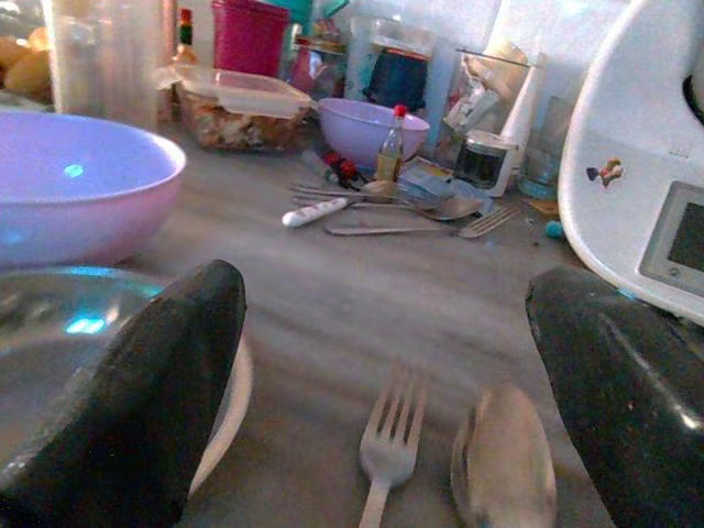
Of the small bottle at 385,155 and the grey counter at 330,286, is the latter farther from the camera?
no
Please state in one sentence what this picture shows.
The picture shows a cluttered grey countertop with cutlery, bowls and various containers, viewed between the two dark jaws of a gripper.
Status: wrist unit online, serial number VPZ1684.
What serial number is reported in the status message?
The reported serial number is VPZ1684.
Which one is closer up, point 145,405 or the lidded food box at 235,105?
point 145,405
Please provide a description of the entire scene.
A fork and a spoon lie on a streaked grey surface in the foreground between two dark gripper jaws, with a shiny metal dish and a light purple bowl on the left. Further back there is a pile of cutlery, a small bottle with a red cap, another purple bowl and a lidded plastic container of food. A white appliance with a dark display panel stands on the right, and assorted containers line the pale wall.
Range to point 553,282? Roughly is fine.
roughly 9 cm
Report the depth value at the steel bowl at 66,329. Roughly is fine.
roughly 19 cm
